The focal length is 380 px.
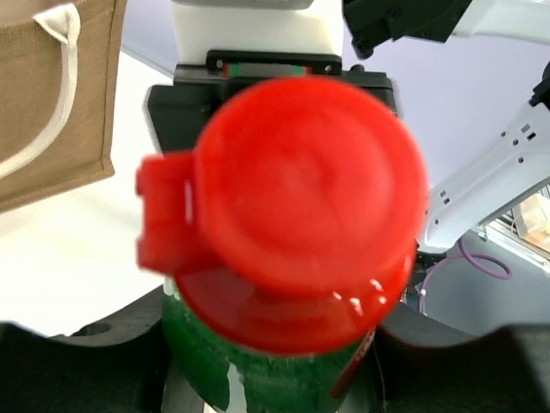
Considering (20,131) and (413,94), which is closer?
(20,131)

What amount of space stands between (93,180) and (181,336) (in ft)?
1.58

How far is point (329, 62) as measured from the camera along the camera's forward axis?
0.448ft

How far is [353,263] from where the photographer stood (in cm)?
5.3

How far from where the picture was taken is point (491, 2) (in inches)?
8.21

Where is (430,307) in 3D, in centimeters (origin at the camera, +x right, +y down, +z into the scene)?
(25.1, 16.3, 60.6)

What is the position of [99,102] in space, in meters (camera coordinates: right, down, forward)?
(-0.186, -0.110, 0.402)

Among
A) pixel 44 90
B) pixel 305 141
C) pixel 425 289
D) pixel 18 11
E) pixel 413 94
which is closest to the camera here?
pixel 305 141

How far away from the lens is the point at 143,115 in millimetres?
610

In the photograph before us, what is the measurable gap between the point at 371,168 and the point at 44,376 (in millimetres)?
49

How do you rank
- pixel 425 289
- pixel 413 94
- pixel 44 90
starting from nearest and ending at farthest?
pixel 44 90
pixel 425 289
pixel 413 94

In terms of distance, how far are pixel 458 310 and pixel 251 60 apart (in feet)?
2.05

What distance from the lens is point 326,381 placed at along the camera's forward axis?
0.07 meters

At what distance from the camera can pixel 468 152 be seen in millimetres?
721

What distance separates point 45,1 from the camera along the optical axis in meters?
0.39

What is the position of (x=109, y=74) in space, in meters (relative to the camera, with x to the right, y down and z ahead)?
(-0.168, -0.134, 0.386)

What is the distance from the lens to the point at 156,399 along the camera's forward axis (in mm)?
70

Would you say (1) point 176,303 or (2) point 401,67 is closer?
(1) point 176,303

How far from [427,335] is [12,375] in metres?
0.06

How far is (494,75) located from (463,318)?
1.309ft

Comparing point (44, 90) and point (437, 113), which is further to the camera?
point (437, 113)

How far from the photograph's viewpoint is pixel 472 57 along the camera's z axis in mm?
602

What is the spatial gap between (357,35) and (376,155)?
0.545 ft
